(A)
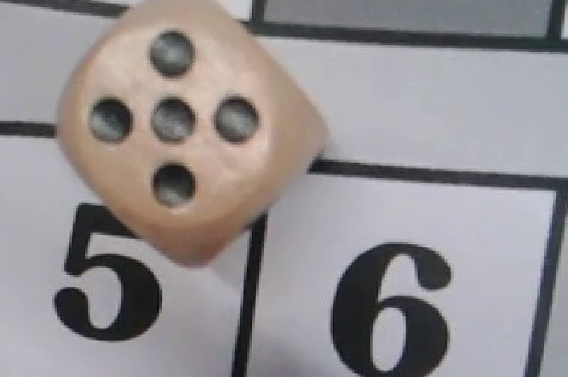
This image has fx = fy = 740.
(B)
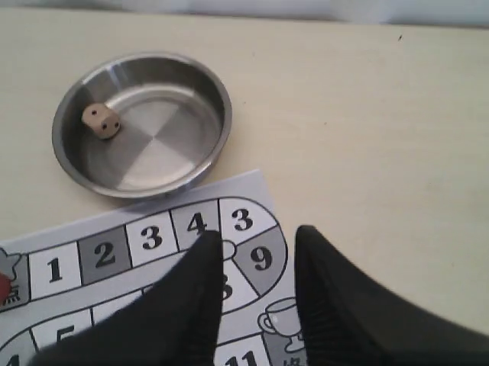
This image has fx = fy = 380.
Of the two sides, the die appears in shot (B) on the left.
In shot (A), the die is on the left.
